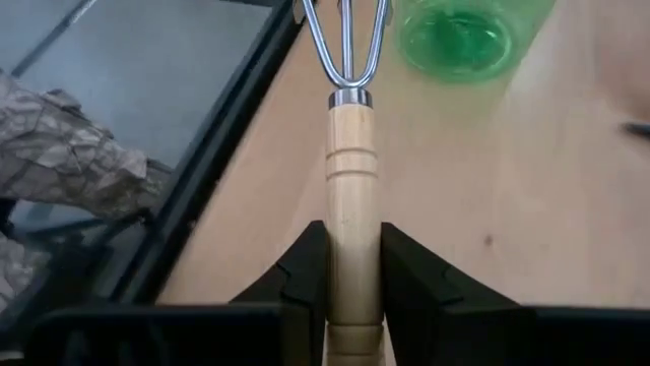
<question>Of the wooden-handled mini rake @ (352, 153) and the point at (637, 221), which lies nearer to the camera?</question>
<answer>the wooden-handled mini rake @ (352, 153)</answer>
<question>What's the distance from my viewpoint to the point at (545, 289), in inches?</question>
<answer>5.7in</answer>
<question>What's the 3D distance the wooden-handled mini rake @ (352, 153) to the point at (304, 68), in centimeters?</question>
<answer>14.2cm</answer>
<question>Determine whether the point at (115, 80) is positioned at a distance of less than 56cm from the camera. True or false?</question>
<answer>false</answer>
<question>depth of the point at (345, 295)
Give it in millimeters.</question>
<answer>83mm</answer>
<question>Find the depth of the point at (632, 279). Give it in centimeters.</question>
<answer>14.3cm</answer>
